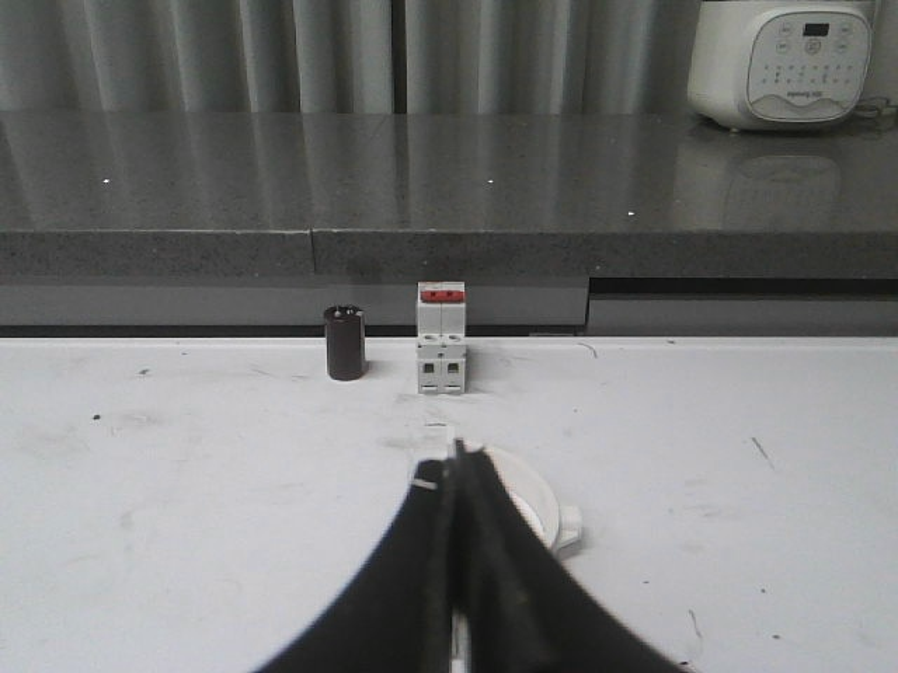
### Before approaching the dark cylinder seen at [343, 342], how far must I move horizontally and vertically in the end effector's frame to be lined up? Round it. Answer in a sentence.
Shift 3 inches left and 5 inches down.

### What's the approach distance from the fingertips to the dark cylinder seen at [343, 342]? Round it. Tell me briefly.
Approximately 15 inches.

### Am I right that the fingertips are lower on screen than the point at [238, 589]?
No.

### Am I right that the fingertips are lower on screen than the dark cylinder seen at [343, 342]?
Yes.

